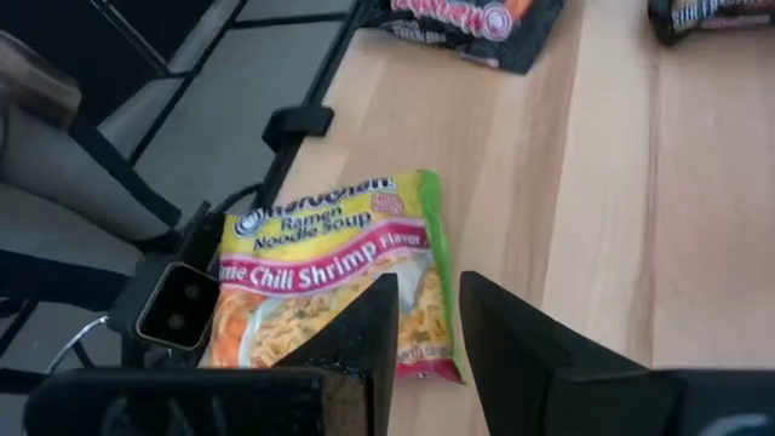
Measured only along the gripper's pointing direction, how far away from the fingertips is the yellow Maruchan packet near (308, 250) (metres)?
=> Roughly 0.091 m ahead of the tips.
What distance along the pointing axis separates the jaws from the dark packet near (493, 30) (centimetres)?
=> About 20.5 cm, forward only.
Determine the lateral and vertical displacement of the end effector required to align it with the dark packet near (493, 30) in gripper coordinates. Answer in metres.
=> To center the dark packet near (493, 30) on the tool axis, the gripper moves 0.061 m to the right and 0.084 m up.
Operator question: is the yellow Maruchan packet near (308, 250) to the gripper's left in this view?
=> Yes.
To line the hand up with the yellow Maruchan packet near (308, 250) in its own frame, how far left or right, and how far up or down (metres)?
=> The gripper should go 0.053 m to the left and 0.030 m down.
